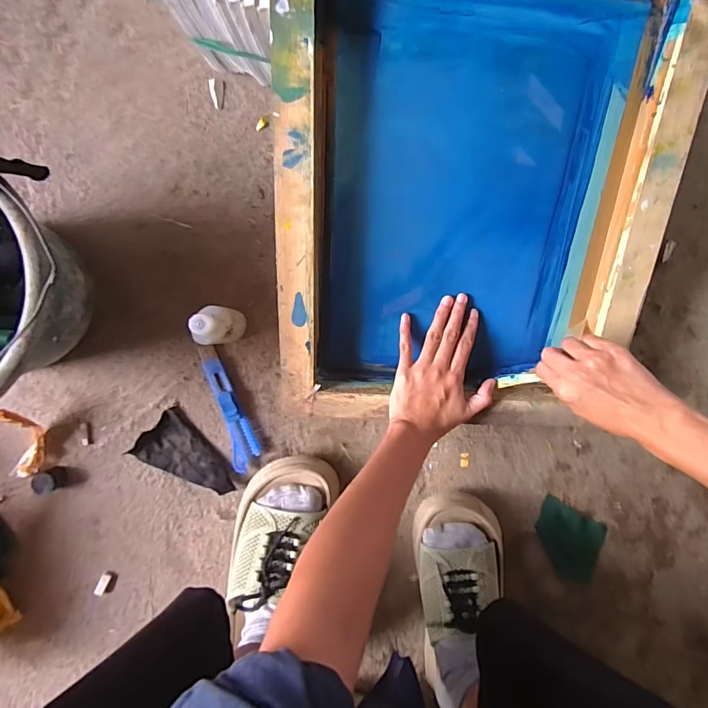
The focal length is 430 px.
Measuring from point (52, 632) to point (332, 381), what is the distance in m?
0.427

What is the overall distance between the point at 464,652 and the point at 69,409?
1.637 ft

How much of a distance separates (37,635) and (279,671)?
49.3cm

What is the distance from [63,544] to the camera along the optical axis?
55.8 centimetres

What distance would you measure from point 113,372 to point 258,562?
266 mm

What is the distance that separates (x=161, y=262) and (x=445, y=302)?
32.6cm

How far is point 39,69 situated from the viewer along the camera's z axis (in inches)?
20.04

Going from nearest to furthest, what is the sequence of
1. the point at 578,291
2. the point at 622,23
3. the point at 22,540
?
1. the point at 622,23
2. the point at 578,291
3. the point at 22,540

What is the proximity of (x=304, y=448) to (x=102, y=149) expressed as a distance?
1.356 feet

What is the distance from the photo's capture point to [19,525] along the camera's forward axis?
1.806ft

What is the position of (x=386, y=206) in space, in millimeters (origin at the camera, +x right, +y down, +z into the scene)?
(37, -152, 427)

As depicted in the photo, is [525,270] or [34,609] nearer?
[525,270]

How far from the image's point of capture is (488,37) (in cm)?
34.7

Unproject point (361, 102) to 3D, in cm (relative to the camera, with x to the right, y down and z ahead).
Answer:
(1.0, -23.5, 38.5)

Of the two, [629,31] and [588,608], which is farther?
[588,608]

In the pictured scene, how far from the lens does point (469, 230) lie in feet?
1.410

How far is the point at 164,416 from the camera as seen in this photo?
53.0 centimetres

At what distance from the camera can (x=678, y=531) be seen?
1.714 ft

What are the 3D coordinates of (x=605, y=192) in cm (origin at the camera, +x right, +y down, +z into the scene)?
(26.4, -17.0, 40.9)

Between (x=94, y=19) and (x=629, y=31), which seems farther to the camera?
(x=94, y=19)

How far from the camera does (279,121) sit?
1.200 ft

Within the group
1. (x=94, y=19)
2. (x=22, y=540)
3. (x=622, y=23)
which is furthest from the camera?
(x=22, y=540)

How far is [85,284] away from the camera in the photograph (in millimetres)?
481
